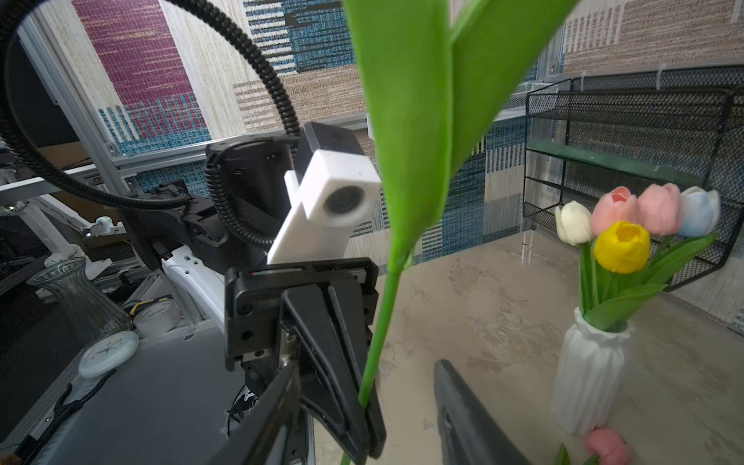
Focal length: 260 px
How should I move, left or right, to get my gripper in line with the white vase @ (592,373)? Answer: right
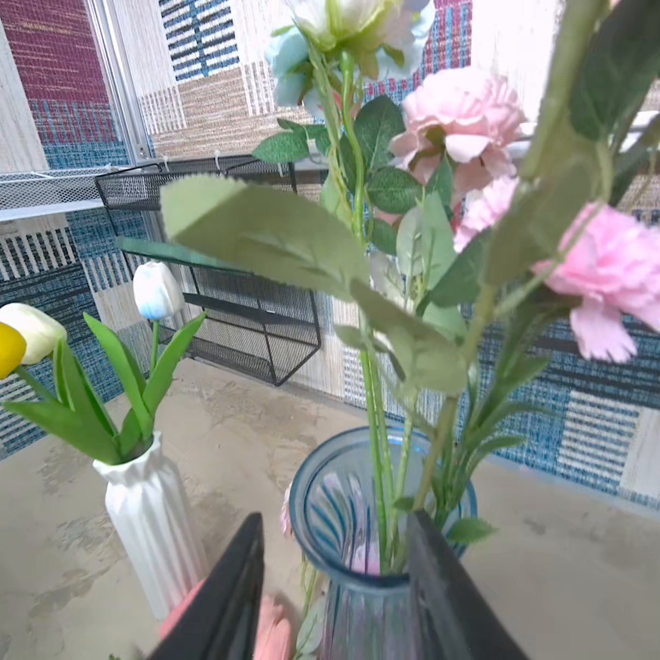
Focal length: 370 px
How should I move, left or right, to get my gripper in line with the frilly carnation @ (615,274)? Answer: right
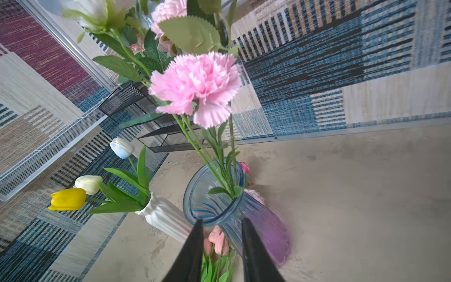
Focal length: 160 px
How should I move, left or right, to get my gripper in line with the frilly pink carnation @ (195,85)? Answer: left
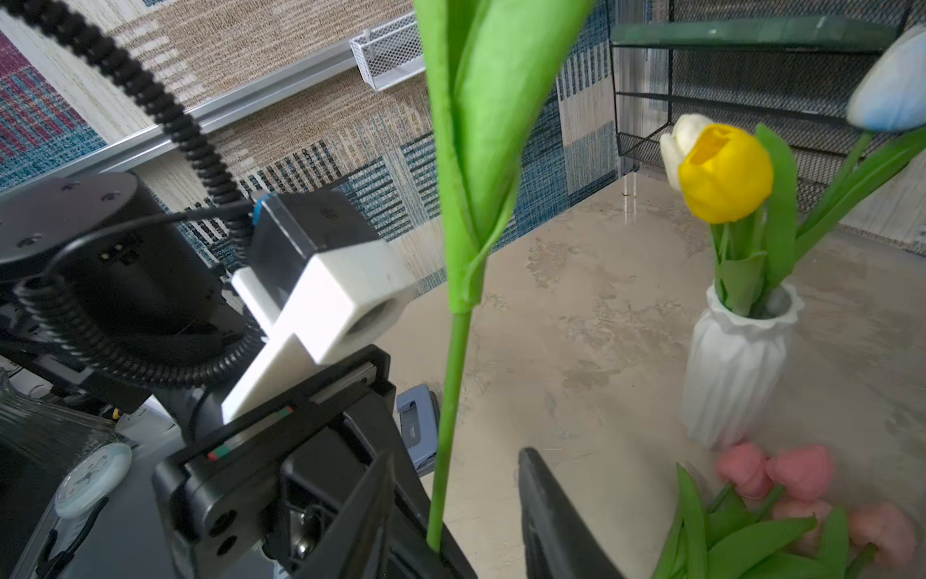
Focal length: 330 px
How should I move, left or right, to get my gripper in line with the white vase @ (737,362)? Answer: right
